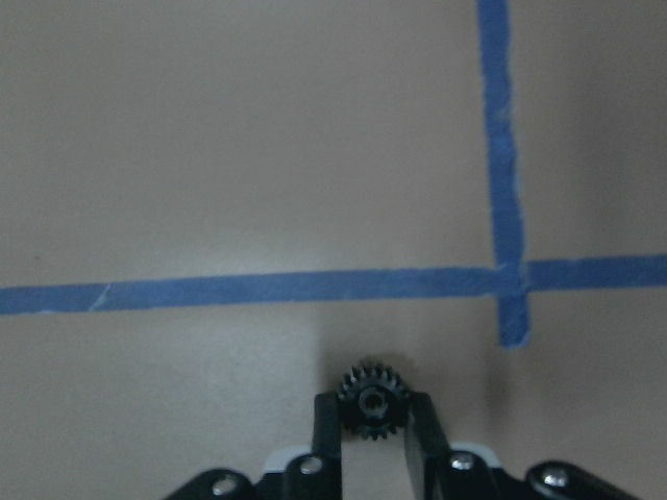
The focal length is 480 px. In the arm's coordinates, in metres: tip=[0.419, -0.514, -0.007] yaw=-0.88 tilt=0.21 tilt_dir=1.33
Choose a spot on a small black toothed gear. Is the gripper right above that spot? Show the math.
Small black toothed gear: at (373, 398)
Where the gripper would land: (371, 425)
Gap right in the image ≈ 0.002 m
Gap up in the image ≈ 0.010 m
Image right, in the arm's axes = (cos(yaw), sin(yaw)) = (cos(-0.88), sin(-0.88)) = (0.637, -0.771)
Image up, in the arm's axes = (-sin(yaw), cos(yaw)) = (0.771, 0.637)
Move = gap right * image right + gap up * image up = 0.002 * (0.637, -0.771) + 0.010 * (0.771, 0.637) = (0.009, 0.005) m
Goal = tip + move = (0.419, -0.514) + (0.009, 0.005) = (0.428, -0.509) m
Length of the move = sqrt(0.009^2 + 0.005^2) = 0.010 m
Lined up (within 0.02 m)? 0.010 < 0.02, so yes
